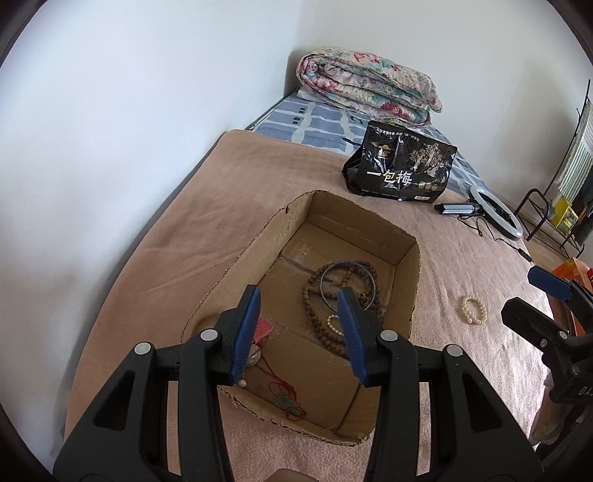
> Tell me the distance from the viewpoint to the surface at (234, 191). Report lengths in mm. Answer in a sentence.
From the viewpoint of this photo, the surface at (234, 191) is 373 mm away.
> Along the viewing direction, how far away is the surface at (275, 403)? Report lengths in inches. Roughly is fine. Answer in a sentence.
The surface at (275, 403) has a depth from the camera of 7 in.
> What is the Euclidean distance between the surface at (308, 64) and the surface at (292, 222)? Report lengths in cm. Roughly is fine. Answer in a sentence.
Measured point to point, the surface at (308, 64) and the surface at (292, 222) are 91 cm apart.
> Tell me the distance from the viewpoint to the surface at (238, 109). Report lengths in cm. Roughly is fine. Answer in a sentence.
From the lens, the surface at (238, 109) is about 53 cm away.
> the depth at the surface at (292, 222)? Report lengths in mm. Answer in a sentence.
In this image, the depth of the surface at (292, 222) is roughly 302 mm.
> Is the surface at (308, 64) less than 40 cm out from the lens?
no
